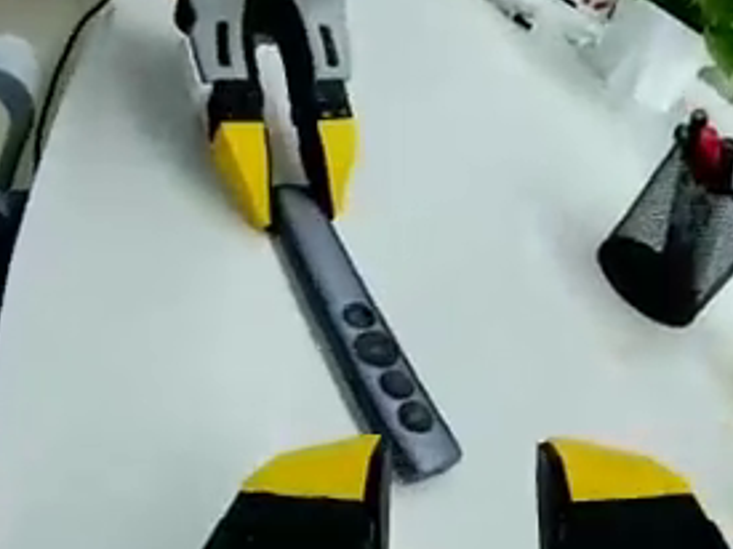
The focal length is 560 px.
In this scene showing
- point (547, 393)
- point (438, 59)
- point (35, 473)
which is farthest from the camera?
point (438, 59)

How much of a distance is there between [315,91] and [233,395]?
5.95 inches

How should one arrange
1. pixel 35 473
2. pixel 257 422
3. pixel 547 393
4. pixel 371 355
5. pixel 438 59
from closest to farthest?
pixel 35 473 → pixel 257 422 → pixel 371 355 → pixel 547 393 → pixel 438 59

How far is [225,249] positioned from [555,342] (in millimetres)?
162

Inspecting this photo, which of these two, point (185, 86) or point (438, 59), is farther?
point (438, 59)

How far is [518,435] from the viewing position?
21.6 centimetres

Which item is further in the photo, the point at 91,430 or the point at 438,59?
the point at 438,59

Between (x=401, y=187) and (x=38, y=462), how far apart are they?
0.775 feet

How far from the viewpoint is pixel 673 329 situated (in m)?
0.310

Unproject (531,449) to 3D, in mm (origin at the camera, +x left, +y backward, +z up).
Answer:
(-64, -214, -73)

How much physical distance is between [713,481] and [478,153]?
0.262 meters

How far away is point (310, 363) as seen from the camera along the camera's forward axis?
0.209 m

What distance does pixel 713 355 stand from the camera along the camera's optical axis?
0.996 ft

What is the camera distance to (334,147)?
10.29 inches

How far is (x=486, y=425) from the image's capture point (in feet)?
0.707

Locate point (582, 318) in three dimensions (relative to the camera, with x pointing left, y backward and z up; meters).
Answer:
(-0.115, -0.286, -0.026)

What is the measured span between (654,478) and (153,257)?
19.2 cm

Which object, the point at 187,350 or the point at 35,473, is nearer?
the point at 35,473

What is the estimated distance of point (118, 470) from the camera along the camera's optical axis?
0.153 metres

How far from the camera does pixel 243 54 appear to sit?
246mm

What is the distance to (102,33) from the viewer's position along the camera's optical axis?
12.43 inches

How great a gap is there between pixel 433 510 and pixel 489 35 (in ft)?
1.902

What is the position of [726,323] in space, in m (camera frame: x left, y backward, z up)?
(-0.249, -0.336, -0.043)
